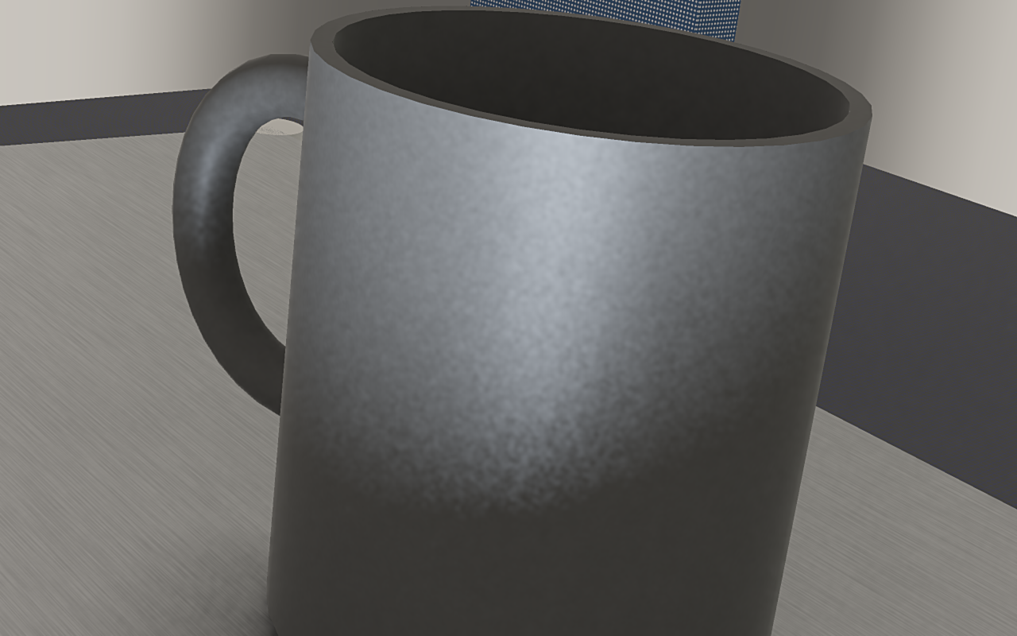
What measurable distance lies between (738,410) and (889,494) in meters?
0.110

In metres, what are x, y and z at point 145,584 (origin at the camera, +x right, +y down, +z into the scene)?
(-0.054, 0.040, 0.266)

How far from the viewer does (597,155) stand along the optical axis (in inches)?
8.20

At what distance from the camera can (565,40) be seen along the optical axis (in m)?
0.278

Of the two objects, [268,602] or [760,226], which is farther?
[268,602]

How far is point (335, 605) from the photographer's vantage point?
0.792ft

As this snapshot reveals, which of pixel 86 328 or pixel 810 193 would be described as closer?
pixel 810 193

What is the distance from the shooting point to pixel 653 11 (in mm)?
3683

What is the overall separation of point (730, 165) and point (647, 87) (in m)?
0.069

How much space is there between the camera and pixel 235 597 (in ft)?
0.870

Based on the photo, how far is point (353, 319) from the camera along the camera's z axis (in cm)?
22.8

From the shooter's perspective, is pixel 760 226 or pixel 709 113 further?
pixel 709 113

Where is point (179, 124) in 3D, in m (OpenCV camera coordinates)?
(-1.001, -0.590, 5.395)

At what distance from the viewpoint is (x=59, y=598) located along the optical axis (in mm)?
259

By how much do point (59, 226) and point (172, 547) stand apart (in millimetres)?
156

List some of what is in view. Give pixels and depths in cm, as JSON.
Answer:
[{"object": "mug", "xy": [531, 318], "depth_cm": 21.6}]

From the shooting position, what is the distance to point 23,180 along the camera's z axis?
44.1cm

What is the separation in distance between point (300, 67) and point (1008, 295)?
4.717m
